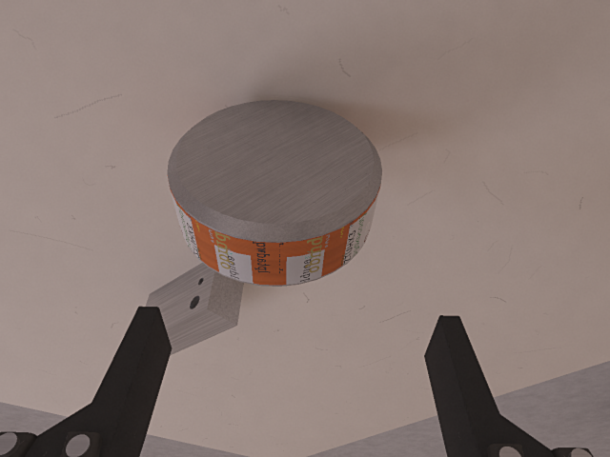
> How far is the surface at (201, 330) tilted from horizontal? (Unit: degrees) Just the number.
0
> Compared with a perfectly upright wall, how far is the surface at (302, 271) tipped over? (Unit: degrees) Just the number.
71
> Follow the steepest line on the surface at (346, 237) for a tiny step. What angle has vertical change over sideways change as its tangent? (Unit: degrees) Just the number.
41
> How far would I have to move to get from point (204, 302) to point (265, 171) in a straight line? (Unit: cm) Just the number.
13.0
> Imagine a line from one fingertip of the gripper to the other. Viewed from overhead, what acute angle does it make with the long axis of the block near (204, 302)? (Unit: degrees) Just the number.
42
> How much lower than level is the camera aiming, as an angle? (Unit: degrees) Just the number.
42
